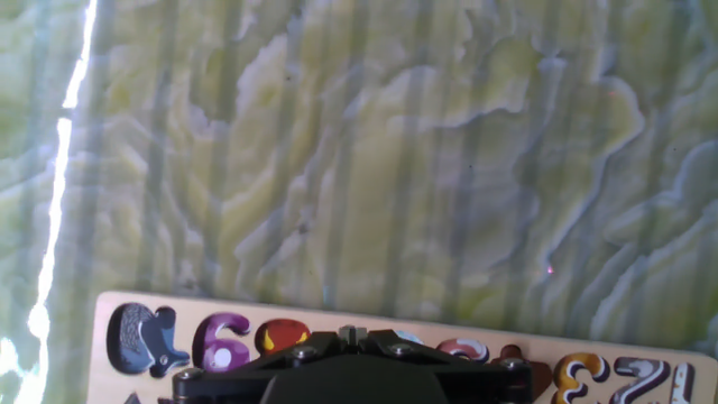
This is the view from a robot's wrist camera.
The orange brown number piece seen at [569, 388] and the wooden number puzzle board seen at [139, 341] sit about 11 inches from each other.
